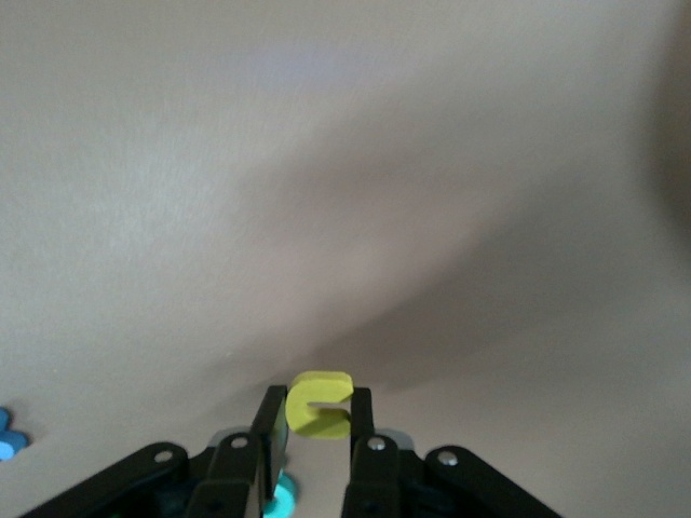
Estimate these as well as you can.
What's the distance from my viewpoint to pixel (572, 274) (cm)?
18.0 cm

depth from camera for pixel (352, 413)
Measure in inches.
5.4 in

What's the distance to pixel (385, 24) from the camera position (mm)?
156 mm

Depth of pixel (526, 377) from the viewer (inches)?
7.5 in

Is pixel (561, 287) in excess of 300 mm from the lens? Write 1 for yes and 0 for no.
0

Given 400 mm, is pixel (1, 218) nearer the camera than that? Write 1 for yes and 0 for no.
1

